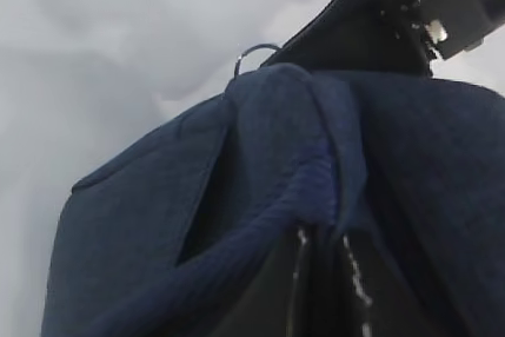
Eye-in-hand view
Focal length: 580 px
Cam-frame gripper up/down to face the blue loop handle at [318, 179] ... up
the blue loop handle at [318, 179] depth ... 4.2 inches
